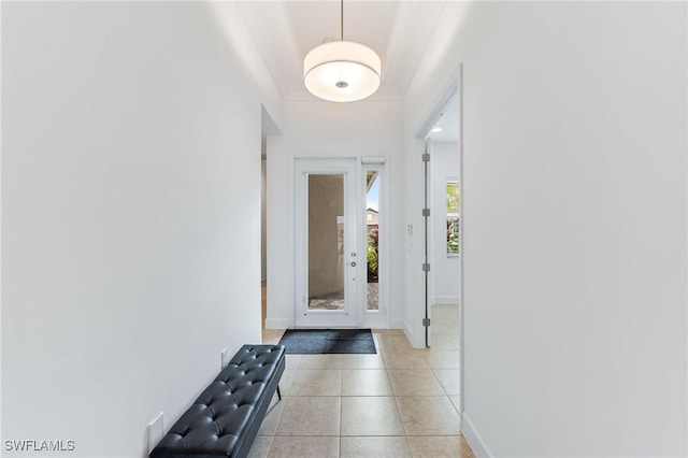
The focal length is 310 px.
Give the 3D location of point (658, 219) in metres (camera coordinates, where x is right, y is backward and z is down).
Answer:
(0.82, -0.82, -0.02)

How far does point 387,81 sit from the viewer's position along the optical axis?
13.0 ft

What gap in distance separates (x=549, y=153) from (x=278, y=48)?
288 centimetres

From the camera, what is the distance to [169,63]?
1538mm

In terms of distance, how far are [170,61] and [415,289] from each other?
126 inches

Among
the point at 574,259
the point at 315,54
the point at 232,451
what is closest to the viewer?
the point at 574,259

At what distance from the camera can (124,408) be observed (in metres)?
1.23

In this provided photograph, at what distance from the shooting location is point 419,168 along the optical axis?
370 centimetres

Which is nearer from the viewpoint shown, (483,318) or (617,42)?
(617,42)

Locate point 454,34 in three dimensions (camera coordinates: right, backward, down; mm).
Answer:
(815, -2314, -1435)

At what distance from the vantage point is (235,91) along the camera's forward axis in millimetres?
2479

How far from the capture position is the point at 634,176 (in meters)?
0.88

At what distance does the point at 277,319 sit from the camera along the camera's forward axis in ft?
14.2

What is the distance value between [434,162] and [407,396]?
452cm

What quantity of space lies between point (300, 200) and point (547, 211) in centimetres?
345

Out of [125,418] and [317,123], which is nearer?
[125,418]

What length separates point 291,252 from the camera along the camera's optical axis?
430 centimetres

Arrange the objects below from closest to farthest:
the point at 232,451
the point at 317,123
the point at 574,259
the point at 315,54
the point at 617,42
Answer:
1. the point at 617,42
2. the point at 574,259
3. the point at 232,451
4. the point at 315,54
5. the point at 317,123

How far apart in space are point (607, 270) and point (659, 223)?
0.21 m

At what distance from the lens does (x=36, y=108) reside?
2.98 feet

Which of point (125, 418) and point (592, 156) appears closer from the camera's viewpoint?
point (592, 156)

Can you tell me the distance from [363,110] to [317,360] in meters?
3.23

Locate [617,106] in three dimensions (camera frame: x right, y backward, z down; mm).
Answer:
(815, -932, -363)
